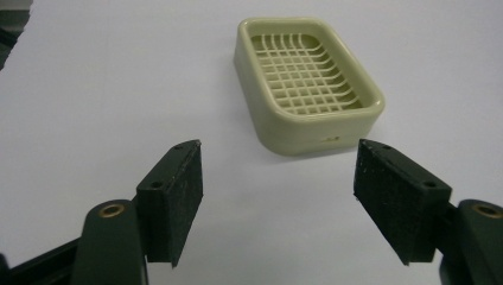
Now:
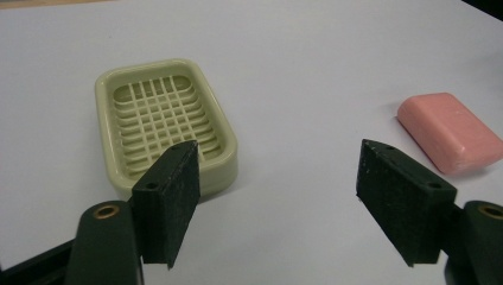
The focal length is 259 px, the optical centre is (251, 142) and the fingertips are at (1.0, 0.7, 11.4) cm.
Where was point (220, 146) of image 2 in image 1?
[359, 101]
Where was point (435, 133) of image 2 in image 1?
out of view
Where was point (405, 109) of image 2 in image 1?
out of view
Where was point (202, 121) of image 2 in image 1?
[336, 78]
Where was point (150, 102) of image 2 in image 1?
[282, 55]
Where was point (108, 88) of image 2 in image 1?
[247, 34]
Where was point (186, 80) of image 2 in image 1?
[314, 39]
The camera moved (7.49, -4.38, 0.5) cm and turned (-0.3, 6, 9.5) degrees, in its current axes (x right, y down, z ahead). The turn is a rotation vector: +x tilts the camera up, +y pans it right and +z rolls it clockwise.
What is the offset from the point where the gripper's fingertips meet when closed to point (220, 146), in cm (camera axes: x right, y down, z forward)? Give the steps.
In image 1: (359, 101)
Lens distortion: small
Without the rotation = (359, 101) rotated by (0.3, -6, -9.5) degrees = (321, 87)
Parallax in x = 321 − 220 = 101 px
Pixels from centre = 321 − 251 = 70 px
Depth = (focal length × move right − pixels from centre × move ahead) ÷ parallax = (259 × 7.49 − 70 × 0.5) ÷ 101 = (1939.91 − 35) ÷ 101 = 1904.91 ÷ 101 = 18.9 cm
Right of the camera = (x − centre x) × depth ÷ focal length = (220 − 251) × 18.9 ÷ 259 = -2.3 cm
Down from the camera = (y − centre y) × depth ÷ focal length = (146 − 142) × 18.9 ÷ 259 = 0.3 cm
From the fingertips = (right, down, depth) − fingertips = (-2.3, 0.3, 18.9) − (1.0, 0.7, 11.4) = (-3.3, -0.4, 7.5) cm
If I closed now, would that point be between the fingertips? no
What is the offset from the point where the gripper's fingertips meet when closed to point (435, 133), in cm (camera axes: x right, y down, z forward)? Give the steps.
In image 1: out of view, so can't triangulate
Depth by eye ≈ 21.7 cm
Right of the camera ≈ 15.7 cm
Down from the camera ≈ -0.8 cm
From the fingertips = (right, down, depth) − fingertips = (15.7, -0.8, 21.7) − (1.0, 0.7, 11.4) = (14.7, -1.5, 10.3) cm
If I closed now, would that point be between the fingertips? no
